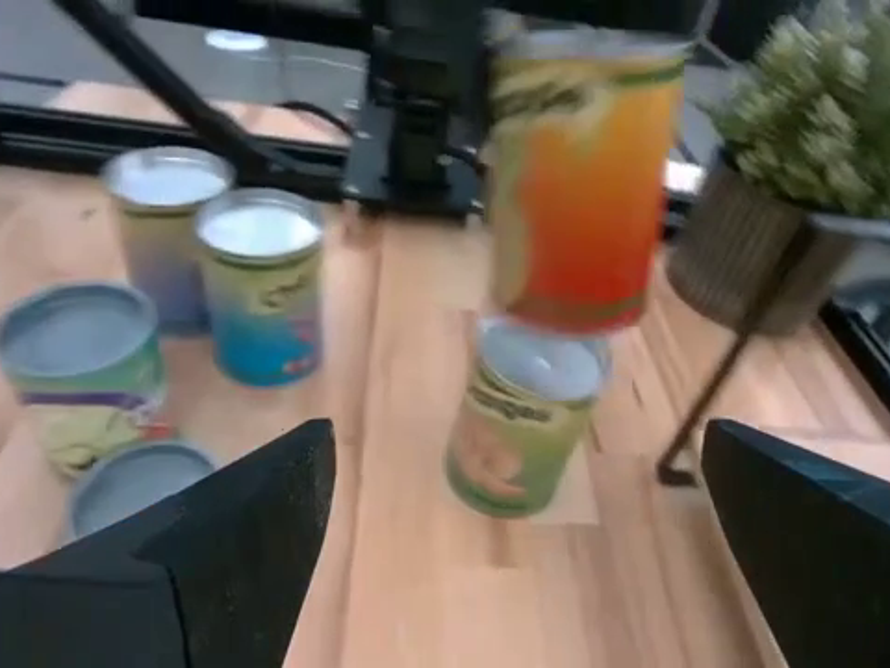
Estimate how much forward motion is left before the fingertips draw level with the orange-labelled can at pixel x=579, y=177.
around 4.1 in
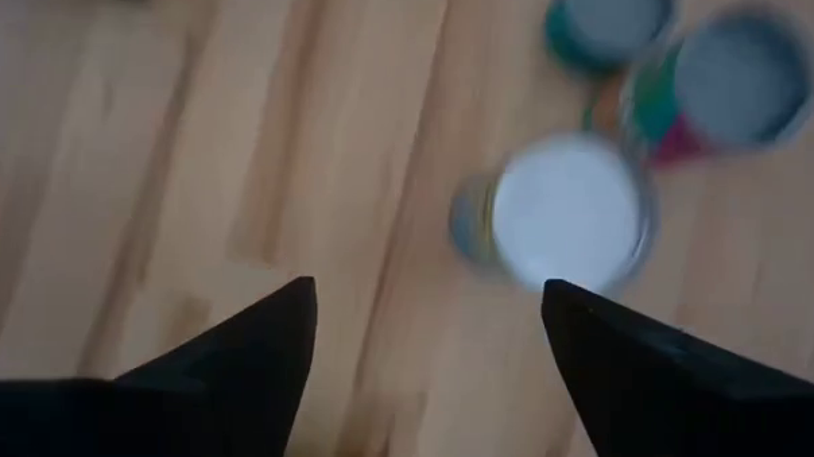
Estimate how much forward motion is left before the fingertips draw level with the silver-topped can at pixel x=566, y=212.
around 2.8 in
